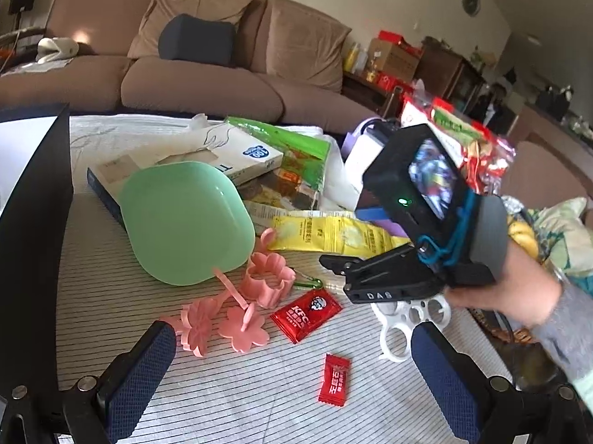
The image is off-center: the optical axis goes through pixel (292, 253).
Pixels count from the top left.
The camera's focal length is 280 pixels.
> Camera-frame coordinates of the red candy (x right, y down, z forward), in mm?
(38, 119, 222)
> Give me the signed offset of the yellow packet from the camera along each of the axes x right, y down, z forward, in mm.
(46, -7, 328)
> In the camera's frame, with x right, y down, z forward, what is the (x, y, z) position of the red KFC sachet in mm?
(13, 71, 265)
